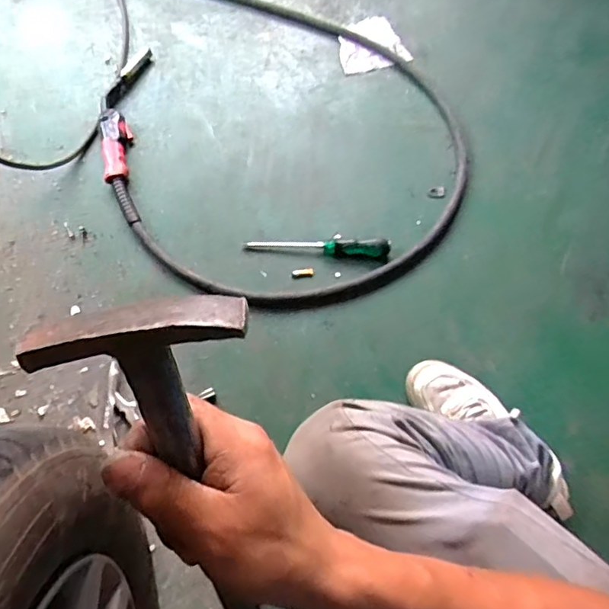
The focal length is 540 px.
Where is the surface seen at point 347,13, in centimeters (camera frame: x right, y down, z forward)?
(10.5, -71.9, 131.1)

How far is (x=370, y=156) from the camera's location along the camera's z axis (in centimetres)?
108.4

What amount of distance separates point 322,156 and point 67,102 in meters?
0.55

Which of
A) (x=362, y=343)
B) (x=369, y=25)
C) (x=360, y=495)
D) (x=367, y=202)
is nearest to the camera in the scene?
(x=360, y=495)

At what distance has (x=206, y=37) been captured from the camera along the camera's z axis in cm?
122.4

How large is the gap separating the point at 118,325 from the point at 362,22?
4.288ft

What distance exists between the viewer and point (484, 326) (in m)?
0.93

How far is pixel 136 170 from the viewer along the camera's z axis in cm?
101.9

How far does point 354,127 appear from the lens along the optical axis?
110.5 centimetres

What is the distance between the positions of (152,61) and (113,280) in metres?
0.56

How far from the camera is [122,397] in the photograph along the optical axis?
820 millimetres

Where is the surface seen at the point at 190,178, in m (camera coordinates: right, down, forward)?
(-0.221, -0.244, 1.028)

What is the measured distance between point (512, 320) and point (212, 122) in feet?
2.30

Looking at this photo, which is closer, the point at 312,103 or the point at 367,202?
the point at 367,202

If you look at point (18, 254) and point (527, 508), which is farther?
point (18, 254)

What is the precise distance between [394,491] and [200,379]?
491 millimetres

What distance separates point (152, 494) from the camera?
0.833 ft

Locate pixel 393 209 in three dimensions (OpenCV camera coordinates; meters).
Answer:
(0.170, -0.183, 1.035)

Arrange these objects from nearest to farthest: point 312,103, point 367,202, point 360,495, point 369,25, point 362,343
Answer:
point 360,495, point 362,343, point 367,202, point 312,103, point 369,25

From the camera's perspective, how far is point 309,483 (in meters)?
0.44

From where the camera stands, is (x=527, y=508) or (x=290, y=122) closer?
(x=527, y=508)

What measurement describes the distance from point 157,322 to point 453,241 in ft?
2.88

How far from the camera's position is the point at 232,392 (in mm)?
850
